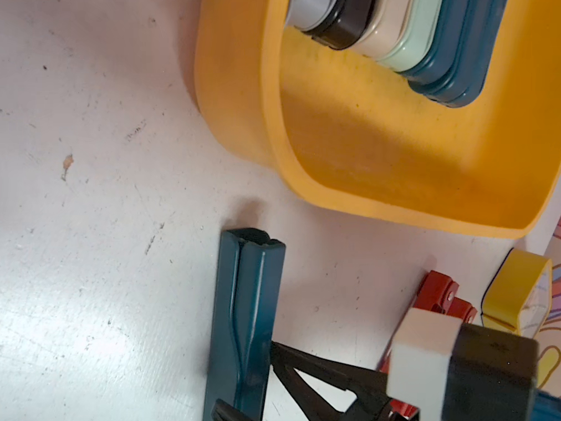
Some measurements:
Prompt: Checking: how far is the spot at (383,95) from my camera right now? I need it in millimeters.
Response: 291

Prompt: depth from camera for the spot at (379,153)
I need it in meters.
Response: 0.306

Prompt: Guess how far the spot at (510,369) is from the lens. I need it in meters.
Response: 0.158

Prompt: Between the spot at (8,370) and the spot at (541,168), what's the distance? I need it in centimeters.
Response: 42.3

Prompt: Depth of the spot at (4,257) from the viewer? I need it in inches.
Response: 5.2

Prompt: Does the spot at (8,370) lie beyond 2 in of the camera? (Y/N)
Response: Y

